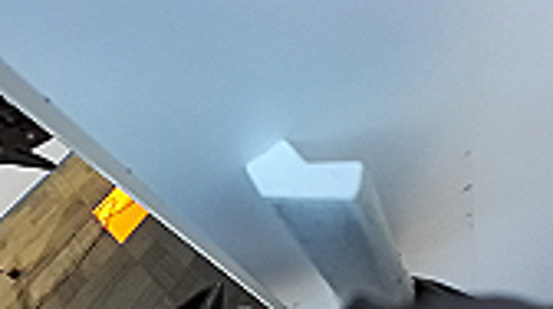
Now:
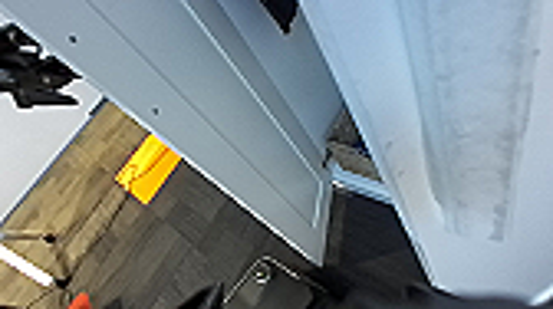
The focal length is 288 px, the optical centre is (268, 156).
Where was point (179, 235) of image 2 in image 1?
[151, 279]
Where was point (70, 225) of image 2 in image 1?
[38, 260]
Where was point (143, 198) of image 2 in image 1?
[118, 236]
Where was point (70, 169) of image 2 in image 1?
[47, 198]
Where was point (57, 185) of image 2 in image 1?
[31, 215]
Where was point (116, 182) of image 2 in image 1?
[93, 216]
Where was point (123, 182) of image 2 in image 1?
[100, 217]
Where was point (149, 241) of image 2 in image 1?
[119, 285]
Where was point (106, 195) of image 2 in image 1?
[81, 230]
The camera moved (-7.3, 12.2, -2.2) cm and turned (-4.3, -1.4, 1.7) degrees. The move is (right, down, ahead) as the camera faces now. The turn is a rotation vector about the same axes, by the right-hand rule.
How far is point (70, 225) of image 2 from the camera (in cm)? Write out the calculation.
In image 1: (38, 260)
Lens distortion: small
With the camera's turn undone = (38, 260) rotated by (4.3, 1.4, -1.7) degrees = (57, 241)
Shift in y = 241 - 225 = 16 px
Pixels from centre = 241 - 156 = 85 px
Depth = (focal length * move down - pixels from centre * move ahead) / shift = (288 * 12.2 - 85 * (-2.2)) / 16 = (3513.6 - (-187)) / 16 = 3700.6 / 16 = 231.3 cm
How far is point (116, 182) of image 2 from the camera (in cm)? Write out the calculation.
In image 1: (93, 216)
Lens distortion: small
With the camera's turn undone = (93, 216) rotated by (4.3, 1.4, -1.7) degrees = (106, 198)
Shift in y = 198 - 182 = 16 px
Pixels from centre = 198 - 156 = 42 px
Depth = (focal length * move down - pixels from centre * move ahead) / shift = (288 * 12.2 - 42 * (-2.2)) / 16 = (3513.6 - (-92.4)) / 16 = 3606 / 16 = 225.4 cm
